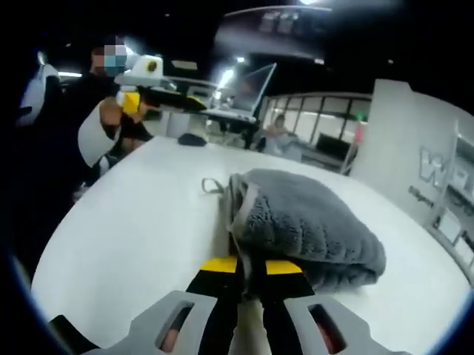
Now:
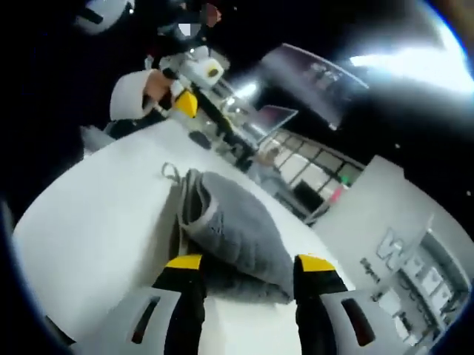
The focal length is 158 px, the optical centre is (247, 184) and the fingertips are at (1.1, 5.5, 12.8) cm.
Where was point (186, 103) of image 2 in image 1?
[128, 103]
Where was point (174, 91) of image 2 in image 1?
[119, 102]
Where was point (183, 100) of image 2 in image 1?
[126, 102]
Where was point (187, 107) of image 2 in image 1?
[130, 106]
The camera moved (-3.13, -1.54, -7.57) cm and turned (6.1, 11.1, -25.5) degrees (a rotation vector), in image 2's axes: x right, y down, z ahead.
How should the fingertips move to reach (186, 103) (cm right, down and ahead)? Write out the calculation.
Same point in image 1: (128, 103)
Lens distortion: too large to triangulate
Depth by eye: about 18.8 cm
Right of the camera: about -8.6 cm
Down from the camera: about -11.3 cm
Offset = (right, down, depth) - fingertips = (-8.6, -11.3, 18.8) - (1.1, 5.5, 12.8) = (-9.7, -16.8, 6.0) cm
If I closed now, would that point be between the fingertips? no
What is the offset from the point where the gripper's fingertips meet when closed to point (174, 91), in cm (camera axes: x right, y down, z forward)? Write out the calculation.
Same point in image 1: (119, 102)
Lens distortion: too large to triangulate
Depth by eye: about 19.9 cm
Right of the camera: about -11.6 cm
Down from the camera: about -14.9 cm
Offset = (right, down, depth) - fingertips = (-11.6, -14.9, 19.9) - (1.1, 5.5, 12.8) = (-12.7, -20.4, 7.1) cm
If I closed now, would that point be between the fingertips? no
